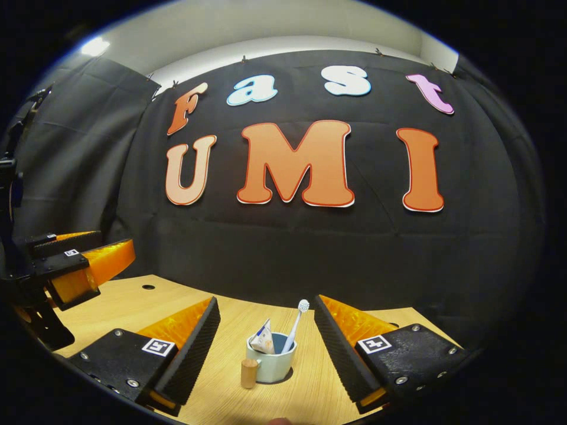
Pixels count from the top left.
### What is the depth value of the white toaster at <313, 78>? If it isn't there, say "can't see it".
can't see it

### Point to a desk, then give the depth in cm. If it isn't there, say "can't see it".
<132, 304>, 36.2 centimeters

